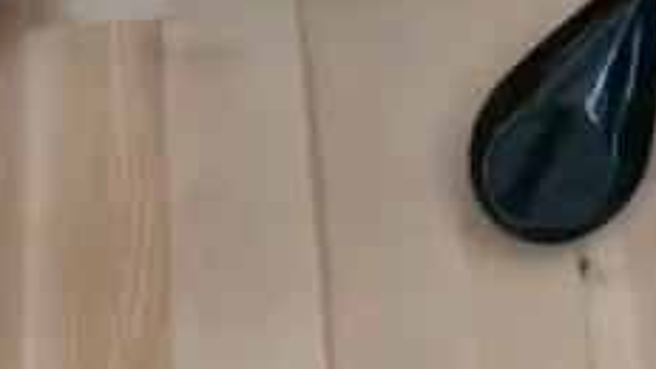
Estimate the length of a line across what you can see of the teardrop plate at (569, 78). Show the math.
True span ~ 4.6 cm
Edge pixels: (541, 44), (650, 152)
Apparent span = sqrt((650 - 541)**2 + (152 - 44)**2) = 153 px
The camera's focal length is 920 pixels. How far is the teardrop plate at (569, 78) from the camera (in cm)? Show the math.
Depth = focal length * true span / apparent span = 920 * 4.6 / 153 = 27.7 cm
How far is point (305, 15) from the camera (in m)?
0.296
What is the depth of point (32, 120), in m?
0.288
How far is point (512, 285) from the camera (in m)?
0.269
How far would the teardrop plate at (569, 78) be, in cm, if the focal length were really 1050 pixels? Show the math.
Depth = focal length * true span / apparent span = 1050 * 4.6 / 153 = 31.6 cm
